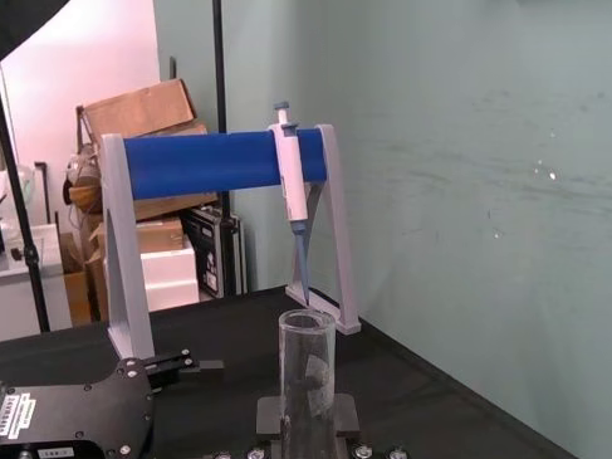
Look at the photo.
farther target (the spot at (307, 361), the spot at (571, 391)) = the spot at (571, 391)
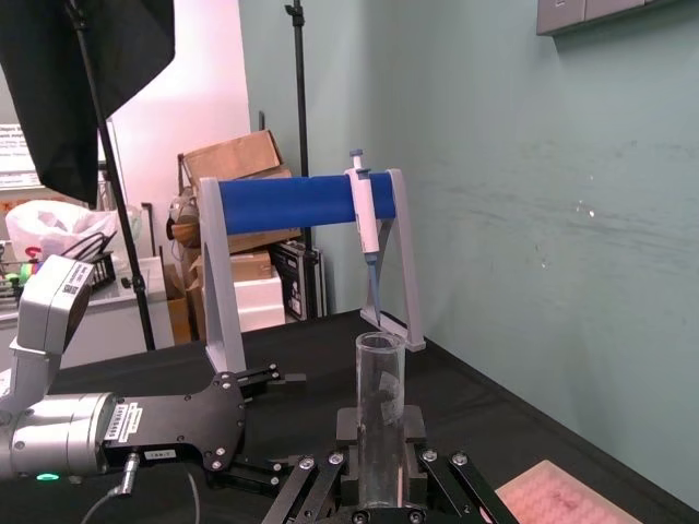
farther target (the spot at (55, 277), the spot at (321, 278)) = the spot at (321, 278)
